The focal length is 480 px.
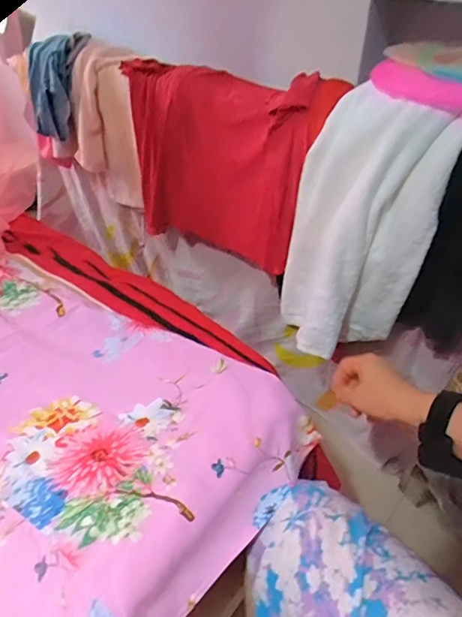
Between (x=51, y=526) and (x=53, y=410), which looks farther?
(x=53, y=410)

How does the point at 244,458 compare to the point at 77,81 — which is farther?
the point at 77,81

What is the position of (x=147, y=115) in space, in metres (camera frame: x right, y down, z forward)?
(-0.169, -0.390, 0.982)

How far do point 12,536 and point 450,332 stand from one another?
0.692m

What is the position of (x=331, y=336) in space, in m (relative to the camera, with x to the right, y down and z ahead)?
(0.155, 0.043, 0.744)

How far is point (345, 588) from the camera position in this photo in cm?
46.8

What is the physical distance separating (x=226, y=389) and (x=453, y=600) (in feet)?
1.029

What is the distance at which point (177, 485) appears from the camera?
0.518m

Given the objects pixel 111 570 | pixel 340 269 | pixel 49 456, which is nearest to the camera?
pixel 111 570

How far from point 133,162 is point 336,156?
55.0 cm

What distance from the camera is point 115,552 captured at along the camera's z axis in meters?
0.469

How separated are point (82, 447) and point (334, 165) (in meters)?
0.497

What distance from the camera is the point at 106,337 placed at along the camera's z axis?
64.1 cm

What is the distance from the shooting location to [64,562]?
457 mm

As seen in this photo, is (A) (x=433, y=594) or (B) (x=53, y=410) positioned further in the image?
(B) (x=53, y=410)

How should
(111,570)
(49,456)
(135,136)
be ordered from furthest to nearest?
1. (135,136)
2. (49,456)
3. (111,570)

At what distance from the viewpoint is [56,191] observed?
4.328 feet

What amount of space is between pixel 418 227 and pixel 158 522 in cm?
49.5

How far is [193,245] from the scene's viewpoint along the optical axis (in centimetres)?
108.8

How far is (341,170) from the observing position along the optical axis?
67.5 cm

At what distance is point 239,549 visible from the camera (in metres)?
0.523

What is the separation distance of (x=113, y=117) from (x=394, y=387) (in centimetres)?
83.9

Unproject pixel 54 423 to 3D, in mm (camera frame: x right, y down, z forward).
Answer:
(-203, 132, 557)
